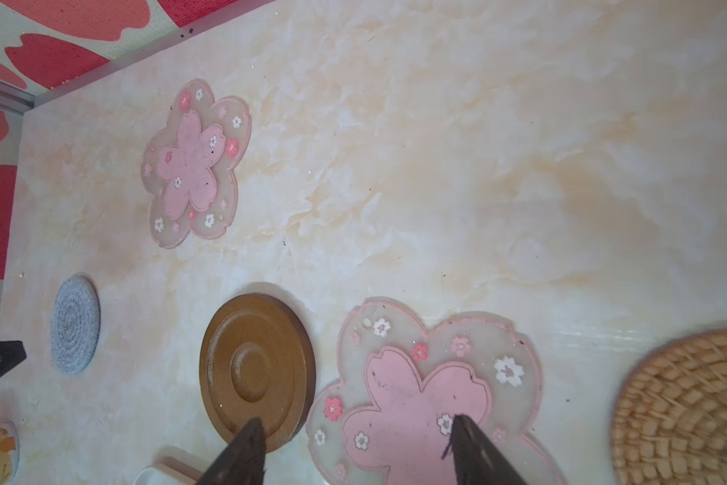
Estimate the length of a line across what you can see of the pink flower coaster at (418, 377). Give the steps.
Physical size ≈ 14.7 cm
Opposite edges: (307, 432), (538, 406)
Size in the image = √((538 - 307)² + (432 - 406)²) = 232 px
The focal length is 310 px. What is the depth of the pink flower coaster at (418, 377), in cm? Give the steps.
Distance from the camera = focal length × physical size / size in the image = 310 × 14.7 / 232 = 19.6 cm
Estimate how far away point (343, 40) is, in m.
0.229
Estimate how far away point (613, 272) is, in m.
0.148
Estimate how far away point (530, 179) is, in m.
0.167
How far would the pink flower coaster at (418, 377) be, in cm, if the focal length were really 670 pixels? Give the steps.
Distance from the camera = focal length × physical size / size in the image = 670 × 14.7 / 232 = 42.5 cm
